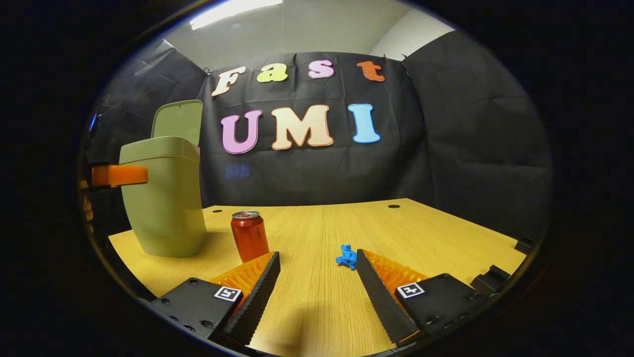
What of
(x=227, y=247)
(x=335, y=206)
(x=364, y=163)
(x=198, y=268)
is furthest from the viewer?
(x=364, y=163)

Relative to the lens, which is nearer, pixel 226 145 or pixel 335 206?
pixel 335 206

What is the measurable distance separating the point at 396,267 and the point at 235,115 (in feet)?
3.736

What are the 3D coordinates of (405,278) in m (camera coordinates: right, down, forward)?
(0.066, 0.069, 0.089)

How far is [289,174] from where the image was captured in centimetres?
87.5

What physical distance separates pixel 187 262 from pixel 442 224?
69.0 cm

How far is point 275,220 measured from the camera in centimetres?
56.9

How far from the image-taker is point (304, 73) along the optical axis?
0.815 meters

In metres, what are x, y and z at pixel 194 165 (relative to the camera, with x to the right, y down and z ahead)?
(-0.305, -0.082, 0.322)

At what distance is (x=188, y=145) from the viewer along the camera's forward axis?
270mm

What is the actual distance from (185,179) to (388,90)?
121.3cm

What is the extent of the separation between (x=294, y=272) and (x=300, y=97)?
1.001m

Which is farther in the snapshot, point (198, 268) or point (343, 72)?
point (343, 72)

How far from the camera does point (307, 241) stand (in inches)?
15.23

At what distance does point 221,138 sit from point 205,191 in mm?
412

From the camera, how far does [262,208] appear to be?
778mm

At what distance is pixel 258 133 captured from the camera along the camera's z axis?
85.5 cm

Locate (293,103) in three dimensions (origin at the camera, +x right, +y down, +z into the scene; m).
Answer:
(-0.127, -0.613, 0.832)

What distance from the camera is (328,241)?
1.263ft

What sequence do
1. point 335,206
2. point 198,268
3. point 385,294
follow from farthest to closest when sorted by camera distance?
point 335,206, point 198,268, point 385,294

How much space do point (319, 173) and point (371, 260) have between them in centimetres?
76.5

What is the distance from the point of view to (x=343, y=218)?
1.844ft

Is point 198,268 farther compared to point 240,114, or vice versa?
point 240,114
